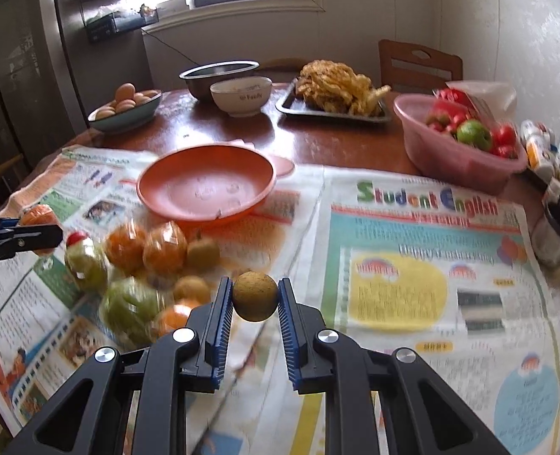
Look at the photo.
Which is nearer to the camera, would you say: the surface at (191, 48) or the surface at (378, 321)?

surface at (378, 321)

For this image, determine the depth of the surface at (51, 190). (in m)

0.310

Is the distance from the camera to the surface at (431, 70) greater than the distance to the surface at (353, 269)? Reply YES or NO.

YES

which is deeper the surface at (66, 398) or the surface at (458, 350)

surface at (458, 350)

